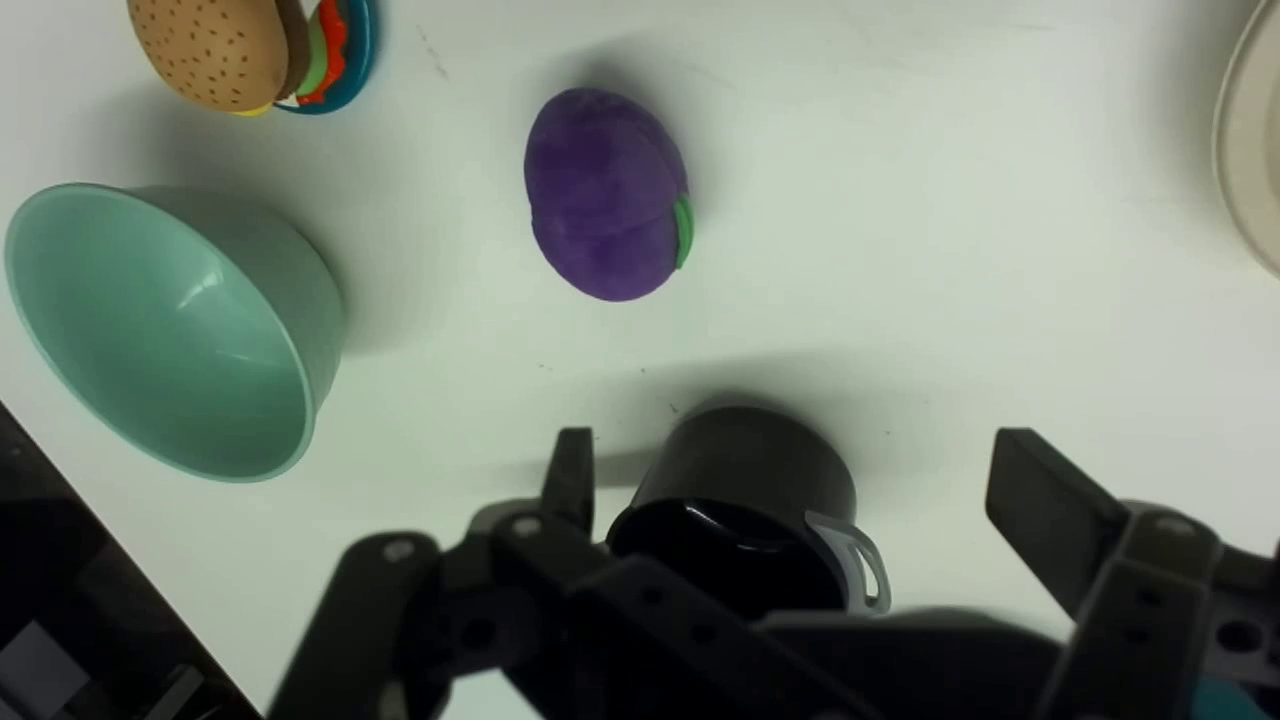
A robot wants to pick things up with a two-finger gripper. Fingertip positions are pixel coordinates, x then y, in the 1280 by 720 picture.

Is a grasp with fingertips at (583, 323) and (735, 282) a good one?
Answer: No

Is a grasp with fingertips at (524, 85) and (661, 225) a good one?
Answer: No

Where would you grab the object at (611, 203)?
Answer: [[526, 234], [712, 170]]

